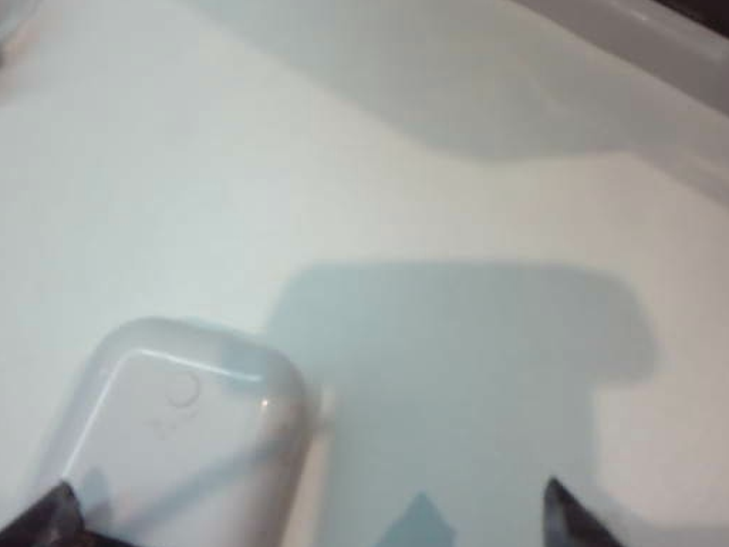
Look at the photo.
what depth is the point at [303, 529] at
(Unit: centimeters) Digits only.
12.7
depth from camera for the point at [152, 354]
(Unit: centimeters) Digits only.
12.2
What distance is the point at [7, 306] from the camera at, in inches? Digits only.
5.5
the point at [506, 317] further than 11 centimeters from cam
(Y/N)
Y
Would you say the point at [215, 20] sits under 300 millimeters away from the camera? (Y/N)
Y
